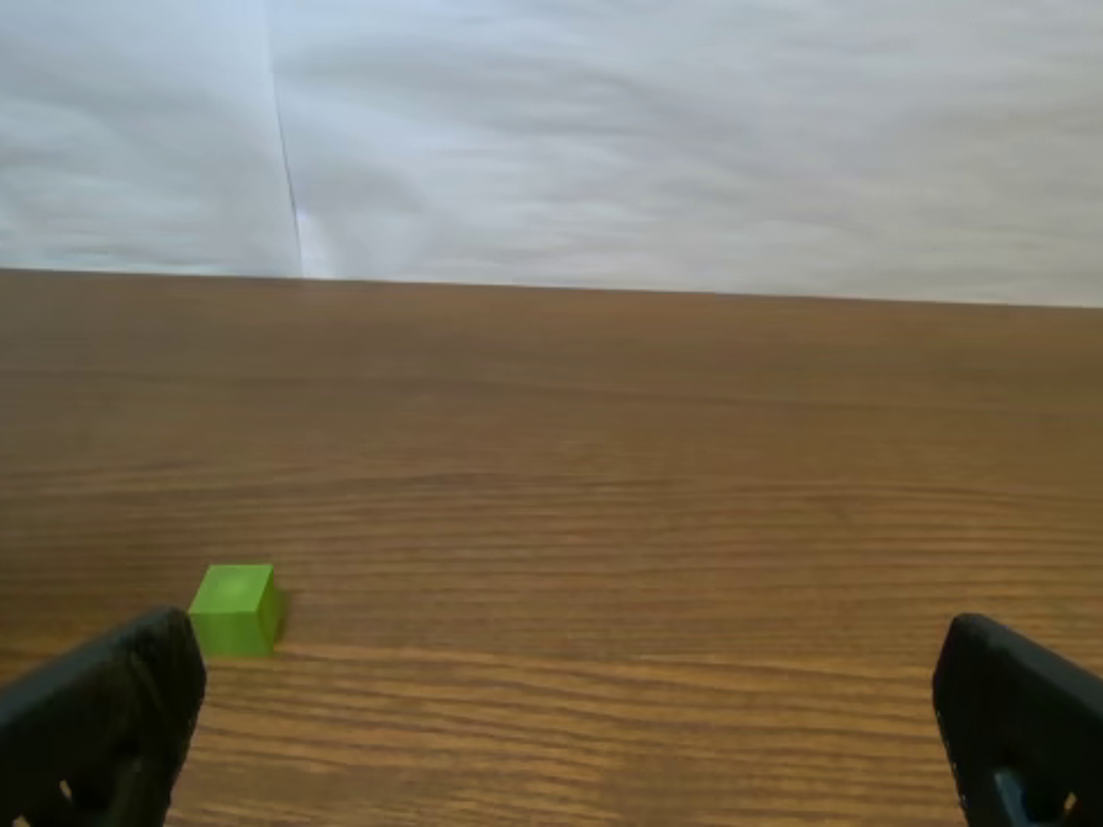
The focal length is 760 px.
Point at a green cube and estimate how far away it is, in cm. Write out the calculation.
Pixel: (237, 598)
Edge pixels: (235, 566), (235, 655)
Size in the image = 655 - 566 = 89 px
Physical size ~ 3.6 cm
Distance from the camera = focal length * physical size / size in the image = 760 * 3.6 / 89 = 30.7 cm
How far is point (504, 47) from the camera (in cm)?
54.1
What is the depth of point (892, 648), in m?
0.317
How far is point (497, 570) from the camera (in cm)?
35.0
